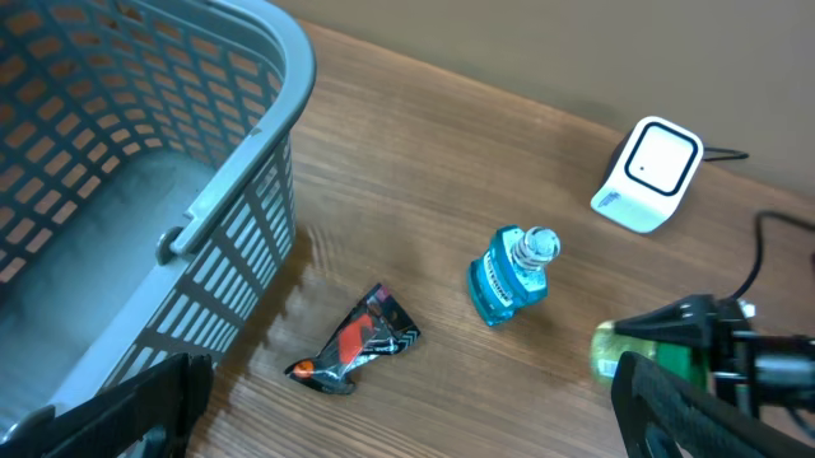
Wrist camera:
What is the distance between the camera and the black-red packet?
18.0 inches
How far to go forward till I'm level with the blue bottle?
10.1 inches
The blue bottle sits on which side of the fingers, left or right?
right
